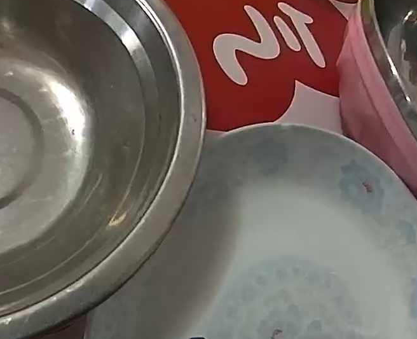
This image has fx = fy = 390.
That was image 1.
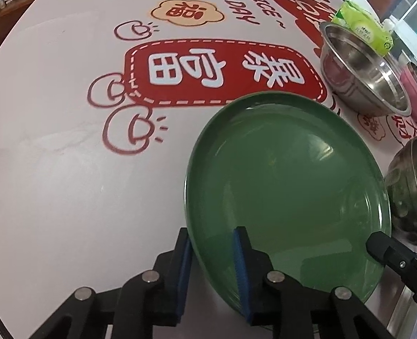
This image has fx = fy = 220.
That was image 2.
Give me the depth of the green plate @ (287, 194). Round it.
6 inches
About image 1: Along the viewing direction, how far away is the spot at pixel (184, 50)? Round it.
5 inches
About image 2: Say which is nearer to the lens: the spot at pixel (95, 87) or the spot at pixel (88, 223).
The spot at pixel (88, 223)
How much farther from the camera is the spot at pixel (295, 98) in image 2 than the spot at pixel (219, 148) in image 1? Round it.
1 inch
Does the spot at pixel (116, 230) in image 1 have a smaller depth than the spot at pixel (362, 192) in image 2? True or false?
True
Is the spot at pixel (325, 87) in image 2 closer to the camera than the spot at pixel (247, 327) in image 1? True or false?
False
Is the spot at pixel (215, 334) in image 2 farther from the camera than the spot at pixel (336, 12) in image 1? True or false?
False
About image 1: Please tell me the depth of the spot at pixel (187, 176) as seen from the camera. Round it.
4 inches
